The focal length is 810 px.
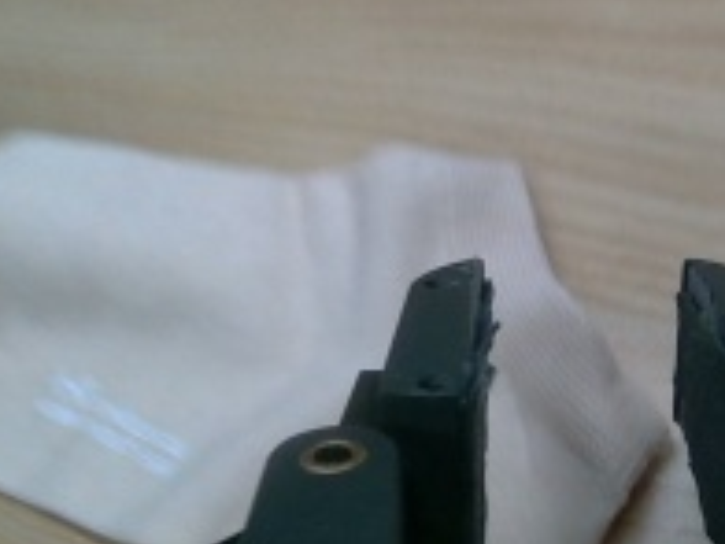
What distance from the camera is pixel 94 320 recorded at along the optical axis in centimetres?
18.1

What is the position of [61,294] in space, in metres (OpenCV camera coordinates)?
(-0.062, 0.005, 0.184)

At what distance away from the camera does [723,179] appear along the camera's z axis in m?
0.141

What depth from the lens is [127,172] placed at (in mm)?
197

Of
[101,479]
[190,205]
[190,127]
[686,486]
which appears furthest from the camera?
[190,127]

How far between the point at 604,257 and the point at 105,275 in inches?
4.05

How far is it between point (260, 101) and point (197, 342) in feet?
0.231

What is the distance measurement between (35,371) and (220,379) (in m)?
0.045

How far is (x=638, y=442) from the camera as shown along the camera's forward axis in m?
0.115

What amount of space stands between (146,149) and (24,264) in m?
0.046

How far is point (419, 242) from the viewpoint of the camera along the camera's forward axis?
16.1 cm

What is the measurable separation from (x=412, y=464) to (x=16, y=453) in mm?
125

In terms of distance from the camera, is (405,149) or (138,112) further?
(138,112)

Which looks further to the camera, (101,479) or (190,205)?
(190,205)

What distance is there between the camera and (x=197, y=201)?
189 millimetres

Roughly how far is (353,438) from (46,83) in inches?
8.46

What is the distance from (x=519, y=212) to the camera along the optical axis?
0.511ft

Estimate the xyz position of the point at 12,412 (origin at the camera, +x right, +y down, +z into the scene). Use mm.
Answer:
(-70, 29, 180)

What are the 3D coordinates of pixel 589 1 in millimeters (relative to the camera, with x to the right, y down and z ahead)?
(53, -63, 182)

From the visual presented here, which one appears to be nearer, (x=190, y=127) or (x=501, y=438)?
(x=501, y=438)

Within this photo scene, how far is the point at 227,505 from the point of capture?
13.2cm

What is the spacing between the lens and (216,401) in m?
0.161

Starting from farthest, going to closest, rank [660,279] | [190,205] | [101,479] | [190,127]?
1. [190,127]
2. [190,205]
3. [101,479]
4. [660,279]
